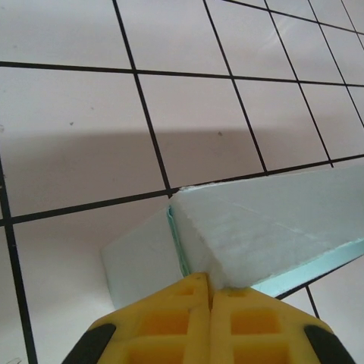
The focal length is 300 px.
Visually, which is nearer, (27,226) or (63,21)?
(27,226)

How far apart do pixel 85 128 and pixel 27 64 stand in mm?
55

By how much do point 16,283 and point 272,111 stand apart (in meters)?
0.26

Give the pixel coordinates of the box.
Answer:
(295, 220)

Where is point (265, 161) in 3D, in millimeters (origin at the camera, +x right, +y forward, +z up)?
(76, 271, 18)

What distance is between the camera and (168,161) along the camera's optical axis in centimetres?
22.6

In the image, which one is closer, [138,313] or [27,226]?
[138,313]

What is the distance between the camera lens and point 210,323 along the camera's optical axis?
0.07 m

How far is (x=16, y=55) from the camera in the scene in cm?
20.1

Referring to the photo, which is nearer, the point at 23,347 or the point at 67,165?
the point at 23,347

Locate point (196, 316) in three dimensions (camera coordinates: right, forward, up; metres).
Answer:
(0.003, 0.068, -0.031)

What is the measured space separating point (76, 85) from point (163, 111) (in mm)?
65

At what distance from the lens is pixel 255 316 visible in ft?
0.23

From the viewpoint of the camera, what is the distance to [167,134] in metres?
0.23

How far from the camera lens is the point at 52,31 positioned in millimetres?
218

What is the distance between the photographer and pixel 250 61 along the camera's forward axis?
309 mm

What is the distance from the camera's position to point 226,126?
26.4cm

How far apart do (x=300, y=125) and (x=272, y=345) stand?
29.1cm
